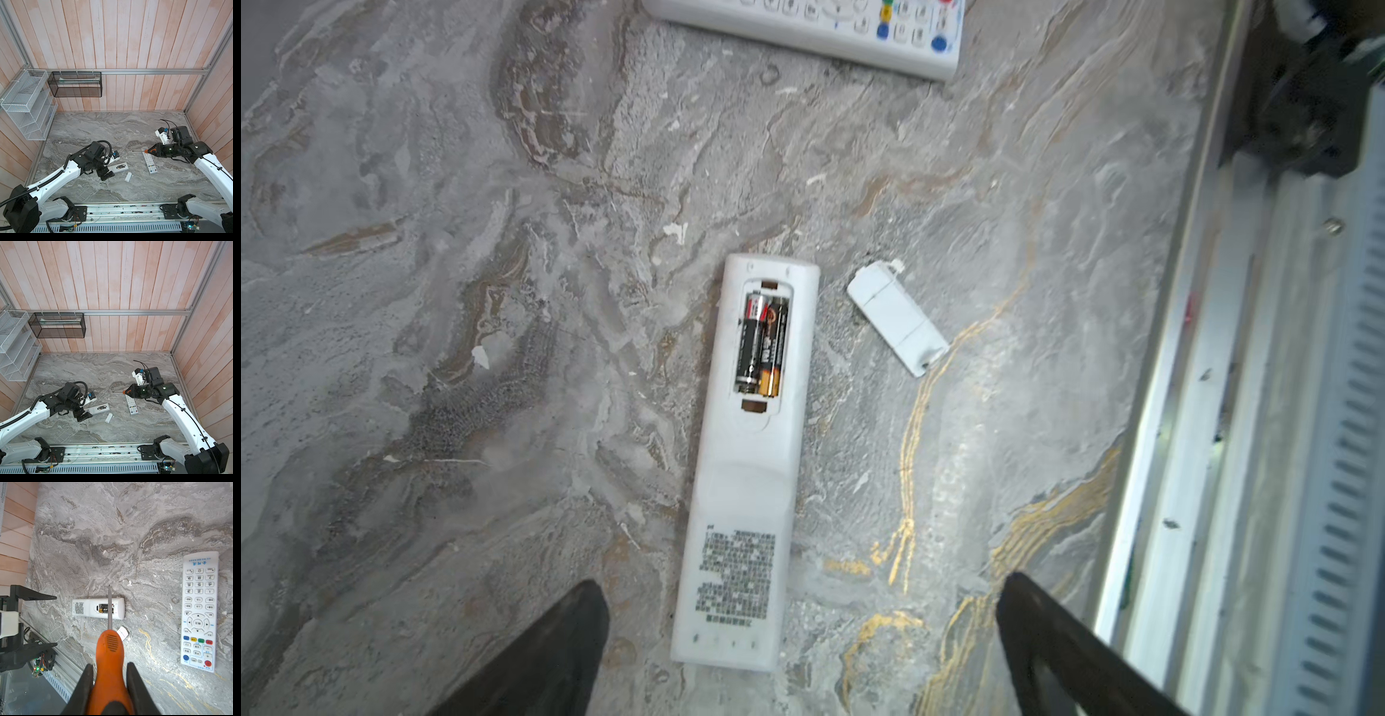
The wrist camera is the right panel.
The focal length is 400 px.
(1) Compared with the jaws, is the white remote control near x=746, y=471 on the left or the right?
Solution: left
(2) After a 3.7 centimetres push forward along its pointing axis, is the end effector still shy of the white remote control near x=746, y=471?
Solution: yes
